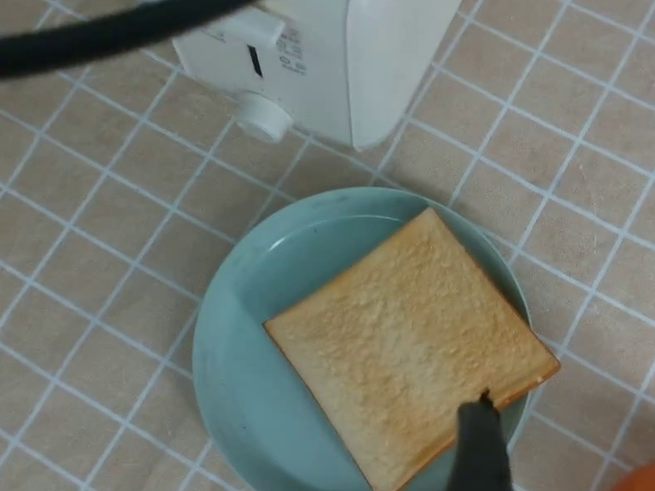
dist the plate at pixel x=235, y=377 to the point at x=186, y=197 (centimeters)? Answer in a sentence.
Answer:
From the plate at pixel x=235, y=377 to the point at x=186, y=197 it is 11.8 centimeters.
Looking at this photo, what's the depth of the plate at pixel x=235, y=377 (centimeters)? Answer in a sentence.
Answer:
The plate at pixel x=235, y=377 is at a depth of 43.0 centimeters.
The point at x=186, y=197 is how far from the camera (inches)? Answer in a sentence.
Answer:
From where the picture was taken, the point at x=186, y=197 is about 18.6 inches away.
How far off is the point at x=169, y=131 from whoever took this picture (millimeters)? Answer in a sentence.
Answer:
The point at x=169, y=131 has a depth from the camera of 487 millimeters.
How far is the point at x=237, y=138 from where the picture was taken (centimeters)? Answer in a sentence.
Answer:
Relative to the camera, the point at x=237, y=138 sits at a depth of 47.9 centimeters.
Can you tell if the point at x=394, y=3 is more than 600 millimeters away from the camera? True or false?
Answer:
False.
